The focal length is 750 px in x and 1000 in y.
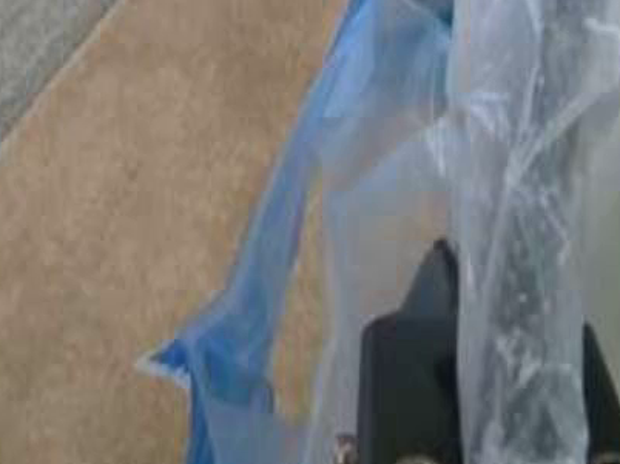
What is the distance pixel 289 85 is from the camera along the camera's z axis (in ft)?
2.71

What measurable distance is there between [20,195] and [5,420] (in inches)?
8.04

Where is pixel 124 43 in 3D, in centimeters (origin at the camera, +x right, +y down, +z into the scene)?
(-20.2, -15.6, 88.7)

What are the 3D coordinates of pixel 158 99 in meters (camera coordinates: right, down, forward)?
(-0.154, -0.103, 0.823)

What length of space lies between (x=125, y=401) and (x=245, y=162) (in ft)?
0.76

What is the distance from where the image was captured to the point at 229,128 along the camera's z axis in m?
0.79

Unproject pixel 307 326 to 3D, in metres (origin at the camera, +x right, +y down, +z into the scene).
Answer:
(0.000, 0.056, 0.607)

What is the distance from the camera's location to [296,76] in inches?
32.81

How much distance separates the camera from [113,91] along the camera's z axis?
83.5 cm

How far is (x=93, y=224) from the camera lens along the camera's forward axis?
0.71 metres

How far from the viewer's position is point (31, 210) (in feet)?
2.39

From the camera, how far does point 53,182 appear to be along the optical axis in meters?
0.75

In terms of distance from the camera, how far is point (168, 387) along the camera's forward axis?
59.7cm

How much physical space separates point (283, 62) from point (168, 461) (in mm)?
401

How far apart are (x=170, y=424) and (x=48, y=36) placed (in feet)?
1.52

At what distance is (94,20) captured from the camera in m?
0.92
